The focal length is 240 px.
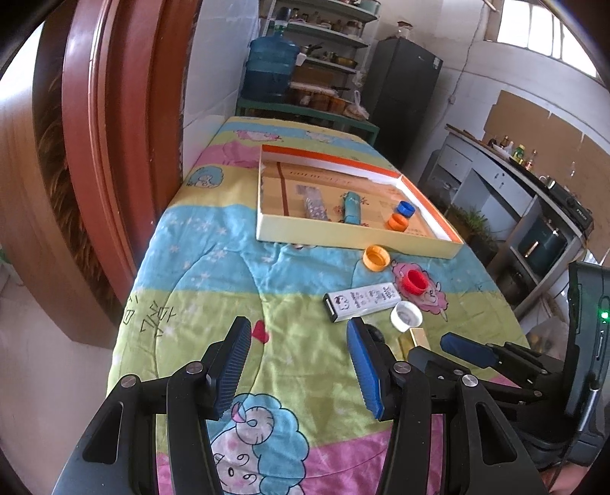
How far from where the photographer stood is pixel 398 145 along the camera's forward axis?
212.6 centimetres

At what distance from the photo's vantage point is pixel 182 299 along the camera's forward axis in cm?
17.1

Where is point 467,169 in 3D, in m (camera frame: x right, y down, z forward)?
(1.084, -0.593, 1.158)

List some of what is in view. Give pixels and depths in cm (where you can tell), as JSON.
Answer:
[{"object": "cartoon quilt", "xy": [214, 274], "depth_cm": 19.6}, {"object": "clear sachet", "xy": [315, 204]}]

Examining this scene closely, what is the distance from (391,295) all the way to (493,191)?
173.5cm

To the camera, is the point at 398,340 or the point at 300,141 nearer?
the point at 398,340

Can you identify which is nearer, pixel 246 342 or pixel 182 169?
pixel 246 342

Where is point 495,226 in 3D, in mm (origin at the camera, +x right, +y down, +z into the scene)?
(1343, -235, 1192)

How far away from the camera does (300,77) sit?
3.366 feet

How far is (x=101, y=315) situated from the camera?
0.386 m

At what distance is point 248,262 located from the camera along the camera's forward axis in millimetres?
216

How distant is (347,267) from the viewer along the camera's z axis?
9.57 inches

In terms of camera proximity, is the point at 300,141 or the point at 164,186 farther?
the point at 300,141

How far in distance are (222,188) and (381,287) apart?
0.788 ft

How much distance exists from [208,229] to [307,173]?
0.726ft

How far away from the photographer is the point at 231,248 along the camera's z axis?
0.223 meters

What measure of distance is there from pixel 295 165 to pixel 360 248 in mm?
224

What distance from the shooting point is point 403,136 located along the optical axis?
6.732 ft
